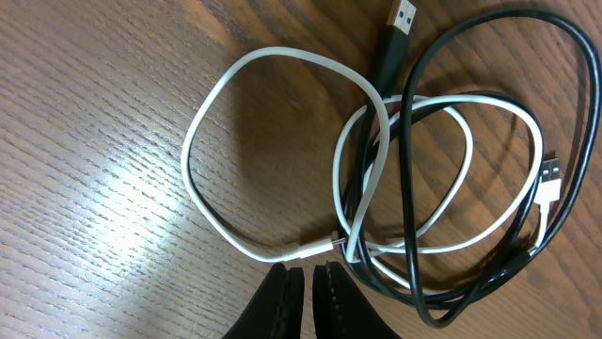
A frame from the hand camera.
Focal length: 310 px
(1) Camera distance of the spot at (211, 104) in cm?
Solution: roughly 12.8 cm
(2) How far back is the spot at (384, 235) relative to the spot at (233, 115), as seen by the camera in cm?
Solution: roughly 3.5 cm
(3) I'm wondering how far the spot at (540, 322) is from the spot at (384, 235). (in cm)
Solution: roughly 15.5 cm
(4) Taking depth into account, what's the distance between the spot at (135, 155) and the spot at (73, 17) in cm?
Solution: roughly 5.4 cm
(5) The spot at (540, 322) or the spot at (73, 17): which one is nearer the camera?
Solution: the spot at (73, 17)
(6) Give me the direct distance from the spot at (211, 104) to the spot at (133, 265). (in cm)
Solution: roughly 8.4 cm
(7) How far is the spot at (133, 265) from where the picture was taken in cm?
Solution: roughly 14.2 cm
